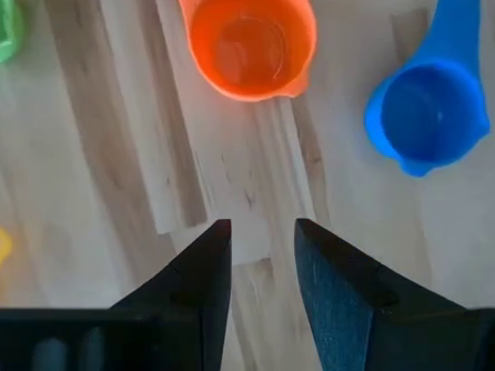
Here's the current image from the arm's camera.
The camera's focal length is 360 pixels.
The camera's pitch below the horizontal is 83 degrees.
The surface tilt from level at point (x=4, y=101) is 0 degrees.
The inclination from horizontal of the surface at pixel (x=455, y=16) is 14 degrees.
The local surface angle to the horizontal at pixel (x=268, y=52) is 1 degree.
